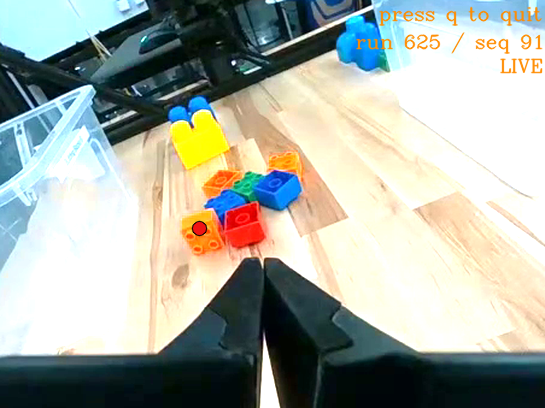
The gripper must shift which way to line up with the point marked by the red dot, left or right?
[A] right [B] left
B
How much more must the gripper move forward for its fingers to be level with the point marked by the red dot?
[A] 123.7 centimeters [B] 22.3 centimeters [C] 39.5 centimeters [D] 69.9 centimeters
B
